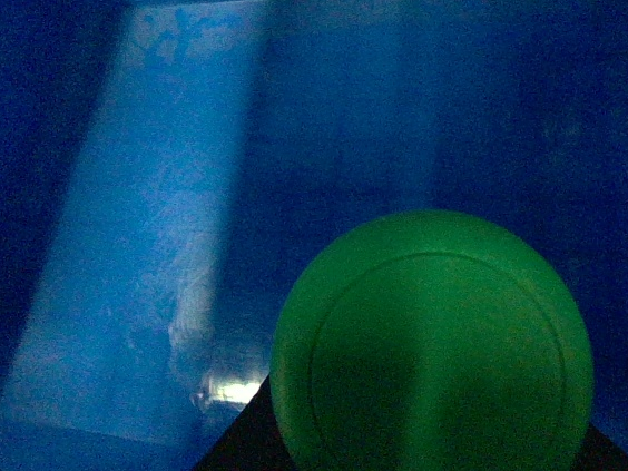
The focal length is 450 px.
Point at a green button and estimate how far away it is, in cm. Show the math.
Pixel: (432, 350)
Opposite edges: (274, 340), (588, 340)
Size in pixels = 588 - 274 = 314 px
True size ≈ 4.6 cm
Depth = focal length · true size / size in pixels = 450 · 4.6 / 314 = 6.6 cm
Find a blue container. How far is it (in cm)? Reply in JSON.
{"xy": [159, 215], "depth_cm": 28.9}
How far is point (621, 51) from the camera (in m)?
0.254
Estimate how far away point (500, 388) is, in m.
0.063
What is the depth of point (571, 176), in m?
0.241
